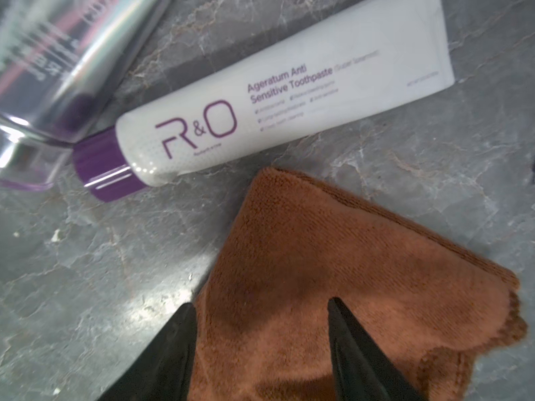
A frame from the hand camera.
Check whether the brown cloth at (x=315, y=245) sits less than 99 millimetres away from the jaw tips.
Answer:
Yes
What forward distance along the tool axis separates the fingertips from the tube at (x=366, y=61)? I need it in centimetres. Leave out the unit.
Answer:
4.3
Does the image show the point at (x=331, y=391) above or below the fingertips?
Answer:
Below
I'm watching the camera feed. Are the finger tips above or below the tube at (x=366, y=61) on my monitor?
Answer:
Below
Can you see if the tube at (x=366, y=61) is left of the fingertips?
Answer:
No
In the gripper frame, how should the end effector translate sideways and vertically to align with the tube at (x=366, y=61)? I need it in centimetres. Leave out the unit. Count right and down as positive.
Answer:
(4.3, -9.3)
